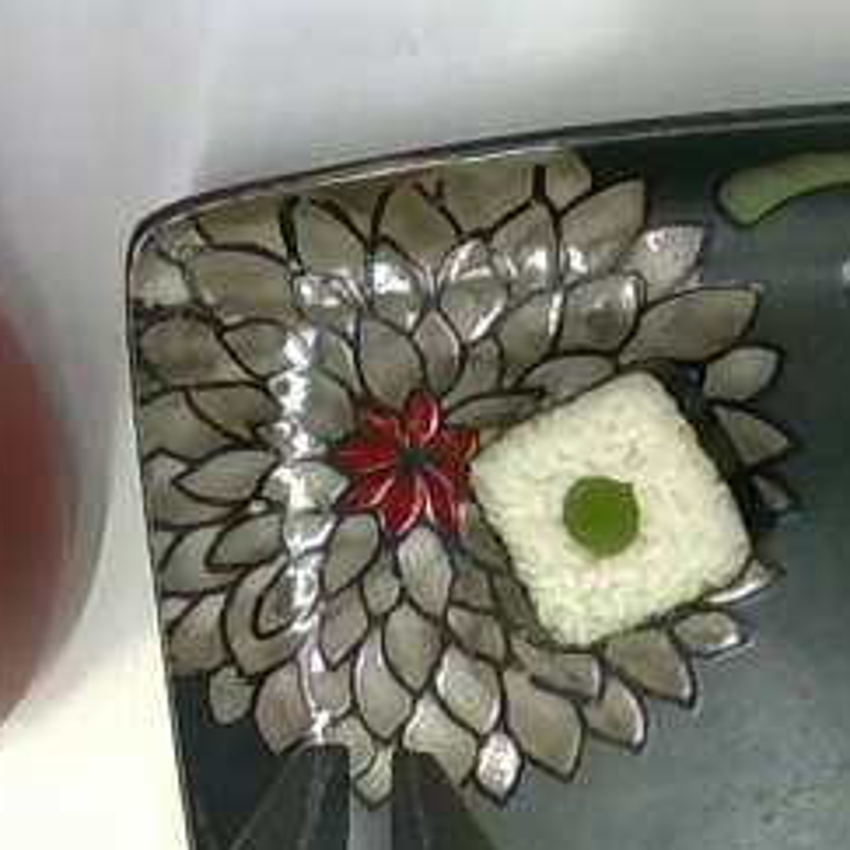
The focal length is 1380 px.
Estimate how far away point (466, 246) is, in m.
0.248
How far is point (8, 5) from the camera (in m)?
0.283
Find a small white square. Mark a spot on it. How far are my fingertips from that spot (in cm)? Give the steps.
Where the fingertips would meet: pixel (365, 781), depth ≈ 14.9 cm
Small white square: pixel (620, 431), depth ≈ 23.3 cm
Forward = object depth - fingertip depth = 23.3 - 14.9 = 8.4 cm
Right of the fingertips ≈ 4.2 cm
Down from the fingertips ≈ -4.8 cm
Distance = sqrt(forward^2 + right^2 + down^2) = sqrt(8.4^2 + 4.2^2 + (-4.8)^2) = 10.5 cm
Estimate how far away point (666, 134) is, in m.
0.226
